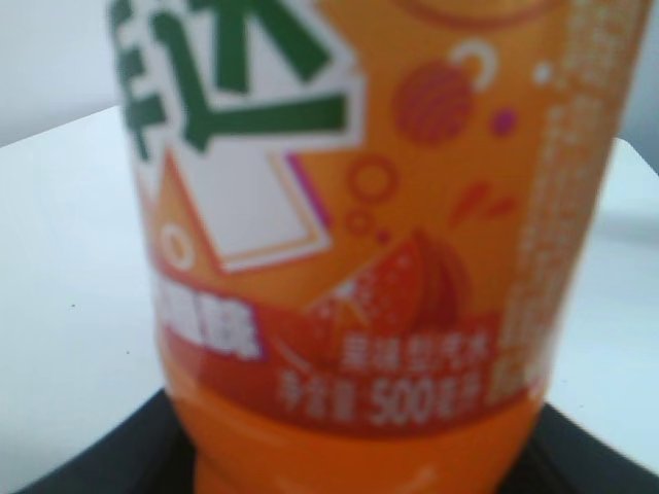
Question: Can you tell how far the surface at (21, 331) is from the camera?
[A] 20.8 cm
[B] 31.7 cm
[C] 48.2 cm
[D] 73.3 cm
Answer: B

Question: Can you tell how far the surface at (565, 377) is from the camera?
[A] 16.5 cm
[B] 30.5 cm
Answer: B

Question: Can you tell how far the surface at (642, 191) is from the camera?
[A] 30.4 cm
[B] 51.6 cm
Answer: B

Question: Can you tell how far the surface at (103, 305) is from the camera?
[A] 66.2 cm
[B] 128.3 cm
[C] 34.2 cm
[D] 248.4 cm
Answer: C

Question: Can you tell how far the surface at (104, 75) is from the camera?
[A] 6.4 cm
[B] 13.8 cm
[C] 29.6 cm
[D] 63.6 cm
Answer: D

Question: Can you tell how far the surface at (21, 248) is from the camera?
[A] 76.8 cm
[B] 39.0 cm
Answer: B

